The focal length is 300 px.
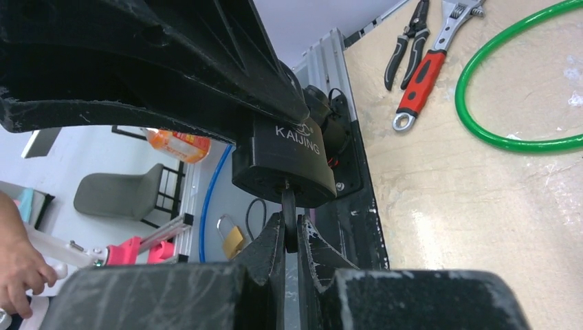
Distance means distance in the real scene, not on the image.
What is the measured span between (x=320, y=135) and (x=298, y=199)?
4.2 centimetres

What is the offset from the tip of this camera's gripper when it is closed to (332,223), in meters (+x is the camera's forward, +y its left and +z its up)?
(0.314, -0.057, -0.058)

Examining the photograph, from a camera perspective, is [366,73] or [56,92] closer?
[56,92]

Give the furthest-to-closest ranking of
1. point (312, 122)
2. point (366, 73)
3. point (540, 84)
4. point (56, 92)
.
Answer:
point (366, 73)
point (540, 84)
point (312, 122)
point (56, 92)

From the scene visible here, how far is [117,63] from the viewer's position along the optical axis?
0.450ft

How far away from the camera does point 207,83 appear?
12.8 cm

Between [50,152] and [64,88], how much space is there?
276.6 centimetres

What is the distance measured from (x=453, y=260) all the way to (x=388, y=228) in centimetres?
8.9

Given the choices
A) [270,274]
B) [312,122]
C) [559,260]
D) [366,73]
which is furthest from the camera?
[366,73]

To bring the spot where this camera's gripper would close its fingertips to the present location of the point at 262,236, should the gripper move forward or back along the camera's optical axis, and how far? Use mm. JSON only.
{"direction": "back", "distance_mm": 42}

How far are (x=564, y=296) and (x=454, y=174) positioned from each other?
6.15 inches

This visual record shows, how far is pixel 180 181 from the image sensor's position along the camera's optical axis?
2.92 m

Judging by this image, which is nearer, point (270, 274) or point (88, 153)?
point (270, 274)

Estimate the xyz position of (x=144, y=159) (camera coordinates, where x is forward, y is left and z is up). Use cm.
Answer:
(279.1, 143.1, 8.7)

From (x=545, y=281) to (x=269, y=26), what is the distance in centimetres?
64.8

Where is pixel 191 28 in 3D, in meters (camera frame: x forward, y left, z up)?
(0.129, 0.046, 0.061)

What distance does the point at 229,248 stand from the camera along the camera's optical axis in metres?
0.59

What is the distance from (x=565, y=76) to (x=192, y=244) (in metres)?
0.74

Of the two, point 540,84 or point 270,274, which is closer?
point 270,274

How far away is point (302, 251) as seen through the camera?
0.298 ft

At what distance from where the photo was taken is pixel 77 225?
217.9 cm

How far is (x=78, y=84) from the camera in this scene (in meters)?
0.12

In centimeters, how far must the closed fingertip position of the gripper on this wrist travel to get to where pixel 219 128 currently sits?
6.2

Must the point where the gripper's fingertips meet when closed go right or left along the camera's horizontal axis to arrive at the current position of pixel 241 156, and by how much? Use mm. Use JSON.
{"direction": "left", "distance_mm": 24}

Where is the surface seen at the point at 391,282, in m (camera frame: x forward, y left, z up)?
(0.032, -0.010, -0.012)

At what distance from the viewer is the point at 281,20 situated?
0.65 meters

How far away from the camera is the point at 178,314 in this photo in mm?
30
